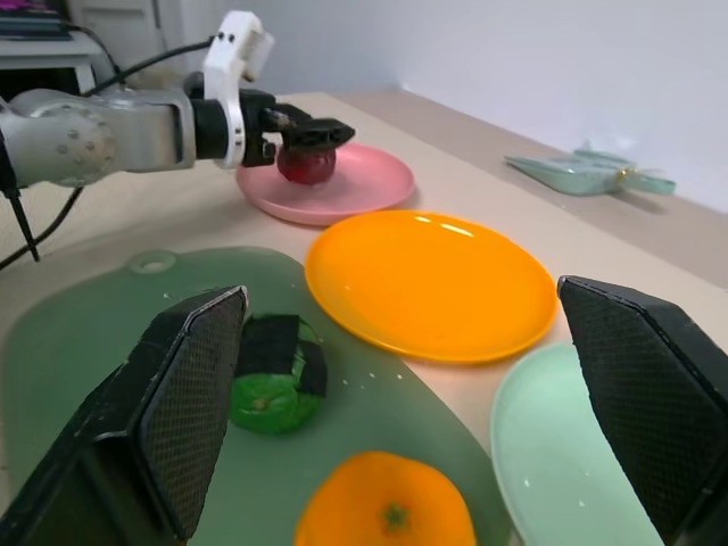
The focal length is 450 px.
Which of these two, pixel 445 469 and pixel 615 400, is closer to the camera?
pixel 615 400

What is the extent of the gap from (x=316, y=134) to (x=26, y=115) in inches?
8.32

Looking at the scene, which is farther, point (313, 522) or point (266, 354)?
point (266, 354)

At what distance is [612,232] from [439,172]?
0.693ft

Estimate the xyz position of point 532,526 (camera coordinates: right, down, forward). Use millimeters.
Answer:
(80, 118, 205)

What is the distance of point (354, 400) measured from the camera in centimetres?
26.6

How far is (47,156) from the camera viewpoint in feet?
0.92

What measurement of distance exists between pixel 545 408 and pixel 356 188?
31.8cm

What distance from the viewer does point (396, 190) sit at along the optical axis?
49.9 centimetres

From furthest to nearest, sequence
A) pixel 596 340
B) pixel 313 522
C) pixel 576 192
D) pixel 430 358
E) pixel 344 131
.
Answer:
pixel 576 192, pixel 344 131, pixel 430 358, pixel 313 522, pixel 596 340

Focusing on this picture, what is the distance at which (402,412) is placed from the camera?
10.32 inches

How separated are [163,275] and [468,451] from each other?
0.26 metres

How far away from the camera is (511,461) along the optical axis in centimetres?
23.3

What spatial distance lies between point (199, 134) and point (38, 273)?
0.17 metres

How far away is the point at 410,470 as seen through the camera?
179 mm

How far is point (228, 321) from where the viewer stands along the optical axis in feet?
0.28

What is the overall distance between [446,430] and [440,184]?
34.6cm

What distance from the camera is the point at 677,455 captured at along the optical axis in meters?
0.07

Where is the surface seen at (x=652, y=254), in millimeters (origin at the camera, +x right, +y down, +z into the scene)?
(286, -17, 433)

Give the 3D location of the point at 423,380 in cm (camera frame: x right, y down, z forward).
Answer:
(4.1, 6.9, 28.3)

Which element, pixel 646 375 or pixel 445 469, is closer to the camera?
pixel 646 375

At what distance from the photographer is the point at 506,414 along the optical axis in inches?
10.08

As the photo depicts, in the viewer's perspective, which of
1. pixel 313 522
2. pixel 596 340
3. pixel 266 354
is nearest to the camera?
pixel 596 340
